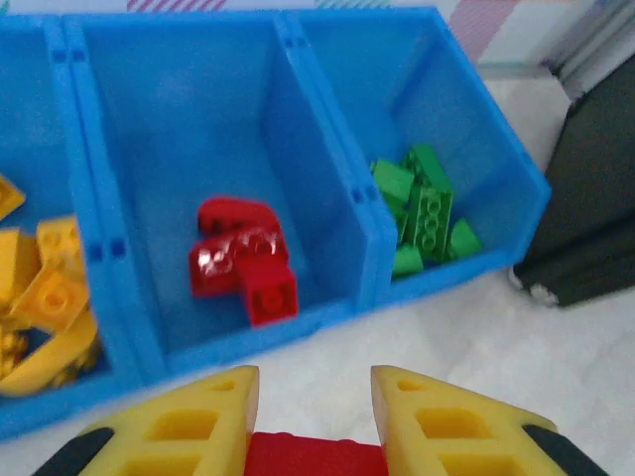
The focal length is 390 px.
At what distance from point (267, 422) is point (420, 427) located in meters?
0.25

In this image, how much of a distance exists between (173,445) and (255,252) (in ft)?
0.75

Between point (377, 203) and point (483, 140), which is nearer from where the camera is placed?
point (377, 203)

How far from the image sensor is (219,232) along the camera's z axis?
0.32 metres

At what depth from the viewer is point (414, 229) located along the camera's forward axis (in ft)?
1.13

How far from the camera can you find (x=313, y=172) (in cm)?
28.6

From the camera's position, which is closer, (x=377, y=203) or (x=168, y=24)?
(x=377, y=203)

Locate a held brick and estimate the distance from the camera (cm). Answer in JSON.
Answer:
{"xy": [316, 456], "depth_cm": 8.7}

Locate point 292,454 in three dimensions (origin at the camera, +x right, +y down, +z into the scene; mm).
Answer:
(-4, 48, 86)

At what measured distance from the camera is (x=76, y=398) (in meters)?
0.22

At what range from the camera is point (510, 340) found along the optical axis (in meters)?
0.36

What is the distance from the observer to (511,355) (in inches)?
14.02

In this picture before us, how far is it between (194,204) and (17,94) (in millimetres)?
146

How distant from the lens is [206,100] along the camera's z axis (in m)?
0.34

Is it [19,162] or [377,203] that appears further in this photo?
[19,162]

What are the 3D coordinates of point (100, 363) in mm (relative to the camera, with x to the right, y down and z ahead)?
(-144, 85, 263)

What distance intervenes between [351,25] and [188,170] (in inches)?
7.38

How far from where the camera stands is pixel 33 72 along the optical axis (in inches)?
10.44
